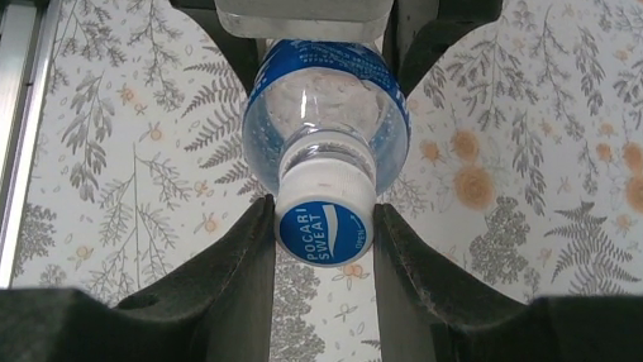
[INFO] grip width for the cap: 3 centimetres.
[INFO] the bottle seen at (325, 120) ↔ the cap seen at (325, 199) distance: 4 centimetres.
